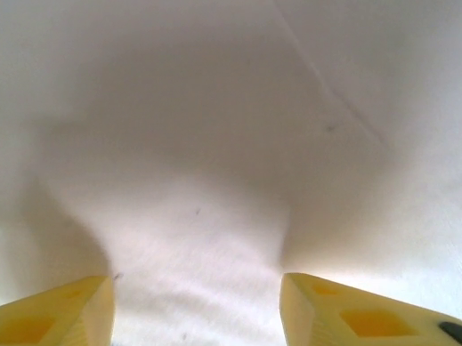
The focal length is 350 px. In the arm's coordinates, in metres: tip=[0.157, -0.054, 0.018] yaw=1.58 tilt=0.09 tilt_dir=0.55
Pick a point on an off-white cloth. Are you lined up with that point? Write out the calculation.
Off-white cloth: pixel (232, 157)
Where the gripper would land: (195, 263)
Offset right in the picture: about 0.009 m
Offset up in the picture: about 0.036 m
Picture right, in the arm's axes = (cos(yaw), sin(yaw)) = (cos(1.58), sin(1.58)) = (-0.009, 1.000)
Picture up, in the arm's axes = (-sin(yaw), cos(yaw)) = (-1.000, -0.009)
Move = offset right * picture right + offset up * picture up = 0.009 * (-0.009, 1.000) + 0.036 * (-1.000, -0.009) = (-0.036, 0.009) m
Goal = tip + move = (0.157, -0.054) + (-0.036, 0.009) = (0.121, -0.045) m
Length of the move = sqrt((-0.036)^2 + 0.009^2) = 0.037 m
Lined up (within 0.02 m)? 0.037 >= 0.02, so no
